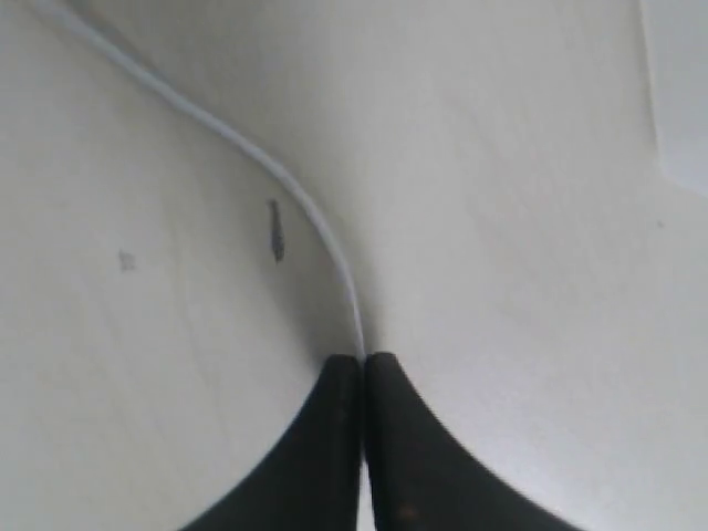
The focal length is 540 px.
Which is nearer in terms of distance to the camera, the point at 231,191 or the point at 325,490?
the point at 325,490

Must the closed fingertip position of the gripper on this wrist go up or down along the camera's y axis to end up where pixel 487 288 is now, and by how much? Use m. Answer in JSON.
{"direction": "up", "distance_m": 0.024}

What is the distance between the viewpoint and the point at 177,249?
0.380 ft

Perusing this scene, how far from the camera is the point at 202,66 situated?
103 mm

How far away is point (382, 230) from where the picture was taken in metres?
0.117

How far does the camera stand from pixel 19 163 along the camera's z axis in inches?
4.23

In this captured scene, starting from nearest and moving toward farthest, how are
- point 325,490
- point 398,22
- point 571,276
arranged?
point 325,490 < point 398,22 < point 571,276

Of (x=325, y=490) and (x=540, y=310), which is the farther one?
(x=540, y=310)

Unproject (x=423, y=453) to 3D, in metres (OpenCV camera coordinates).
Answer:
(0.010, 0.030, 0.078)

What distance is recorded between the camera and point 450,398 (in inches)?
5.28

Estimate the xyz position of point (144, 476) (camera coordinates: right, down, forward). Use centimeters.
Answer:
(-5.2, 5.8, 13.7)

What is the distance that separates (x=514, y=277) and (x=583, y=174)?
0.026 meters

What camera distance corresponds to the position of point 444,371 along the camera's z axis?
131mm

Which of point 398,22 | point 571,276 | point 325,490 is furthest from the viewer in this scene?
point 571,276

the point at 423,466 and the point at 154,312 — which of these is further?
the point at 154,312

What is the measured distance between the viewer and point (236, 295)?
0.396 ft

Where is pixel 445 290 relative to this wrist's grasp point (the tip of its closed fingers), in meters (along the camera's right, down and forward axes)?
(0.019, -0.023, 0.003)

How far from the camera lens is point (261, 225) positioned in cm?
11.5

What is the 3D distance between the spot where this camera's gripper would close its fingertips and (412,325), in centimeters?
2.0

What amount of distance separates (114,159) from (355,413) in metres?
0.068

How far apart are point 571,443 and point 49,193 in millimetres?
136

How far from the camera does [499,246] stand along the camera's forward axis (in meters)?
0.120

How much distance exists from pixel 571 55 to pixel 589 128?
0.015 metres

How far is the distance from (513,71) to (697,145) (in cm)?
4.3

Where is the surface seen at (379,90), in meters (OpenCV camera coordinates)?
(0.005, -0.030, 0.106)

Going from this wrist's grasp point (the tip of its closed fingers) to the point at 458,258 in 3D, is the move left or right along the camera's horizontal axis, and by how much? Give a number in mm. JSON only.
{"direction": "right", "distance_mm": 22}

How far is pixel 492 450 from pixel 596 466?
0.097 feet
